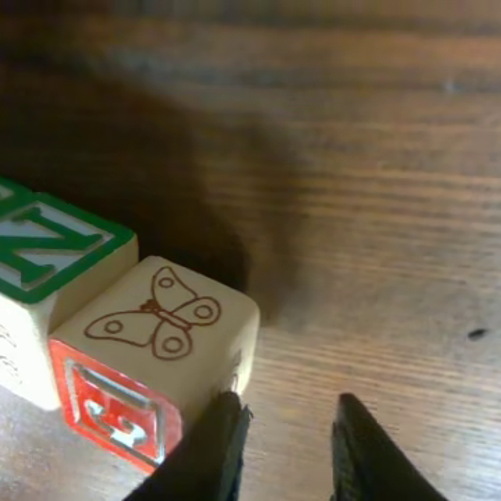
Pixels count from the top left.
> From where this photo was taken, how far away is the butterfly block at pixel (162,323), in mm?
89 millimeters
> Is the butterfly block at pixel (162,323) on the gripper's line, within 17 millimeters?
no
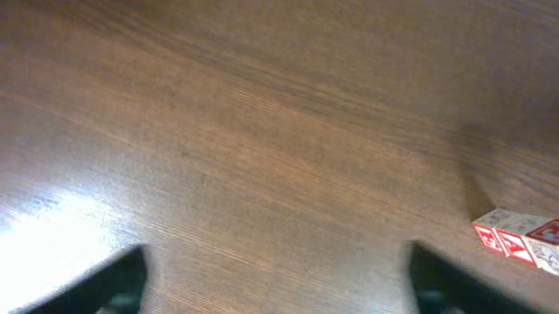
> From where this photo was taken, how far away is the pale block at pixel (520,240), in mm?
235 millimeters
